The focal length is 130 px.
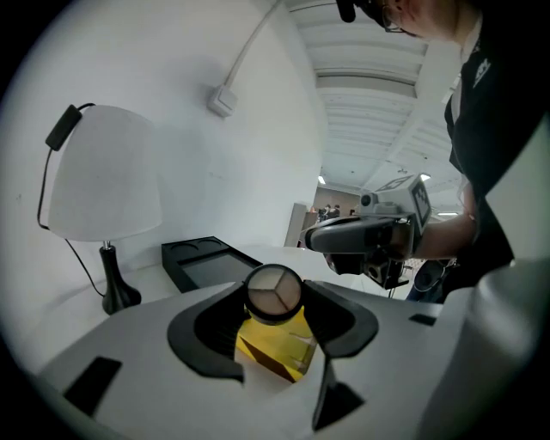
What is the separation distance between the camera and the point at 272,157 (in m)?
0.77

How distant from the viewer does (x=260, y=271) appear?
0.11 metres

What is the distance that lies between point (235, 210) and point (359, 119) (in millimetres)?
2461

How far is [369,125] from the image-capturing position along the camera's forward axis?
5.399ft

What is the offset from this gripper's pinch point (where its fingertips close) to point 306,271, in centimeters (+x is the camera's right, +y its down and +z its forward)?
(13.6, 18.6, 43.6)

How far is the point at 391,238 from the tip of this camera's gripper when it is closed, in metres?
0.13

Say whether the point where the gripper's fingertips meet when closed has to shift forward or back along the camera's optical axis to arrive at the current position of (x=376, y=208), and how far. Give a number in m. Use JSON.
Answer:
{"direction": "forward", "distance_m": 0.045}

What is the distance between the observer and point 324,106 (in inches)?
60.87

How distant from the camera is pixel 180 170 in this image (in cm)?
33.8

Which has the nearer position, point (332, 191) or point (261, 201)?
point (261, 201)

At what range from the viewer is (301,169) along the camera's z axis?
4.174 feet

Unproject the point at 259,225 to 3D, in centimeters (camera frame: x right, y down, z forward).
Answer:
(-9.3, 4.6, 84.5)

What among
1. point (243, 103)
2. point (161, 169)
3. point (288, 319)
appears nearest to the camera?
point (288, 319)

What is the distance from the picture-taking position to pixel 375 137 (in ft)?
6.13

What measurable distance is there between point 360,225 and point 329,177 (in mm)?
5960

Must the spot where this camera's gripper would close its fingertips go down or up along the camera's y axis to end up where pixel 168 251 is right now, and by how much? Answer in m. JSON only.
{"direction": "down", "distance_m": 0.040}

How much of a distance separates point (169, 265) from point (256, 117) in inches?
27.81

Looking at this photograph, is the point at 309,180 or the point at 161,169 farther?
the point at 309,180

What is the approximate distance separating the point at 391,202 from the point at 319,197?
5.82 metres

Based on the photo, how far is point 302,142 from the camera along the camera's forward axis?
1109 mm

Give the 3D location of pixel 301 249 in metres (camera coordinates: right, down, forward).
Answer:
(0.178, 0.205, 0.828)

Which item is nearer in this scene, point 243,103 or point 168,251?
point 168,251

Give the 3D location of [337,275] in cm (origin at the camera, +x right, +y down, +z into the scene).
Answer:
(30.0, 27.0, 55.1)

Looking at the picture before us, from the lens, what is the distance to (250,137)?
557 millimetres

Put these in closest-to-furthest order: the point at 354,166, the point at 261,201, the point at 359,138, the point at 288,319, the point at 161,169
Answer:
the point at 288,319 → the point at 161,169 → the point at 261,201 → the point at 359,138 → the point at 354,166

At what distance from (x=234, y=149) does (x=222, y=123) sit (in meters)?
0.12

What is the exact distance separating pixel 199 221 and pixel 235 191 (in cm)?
21.0
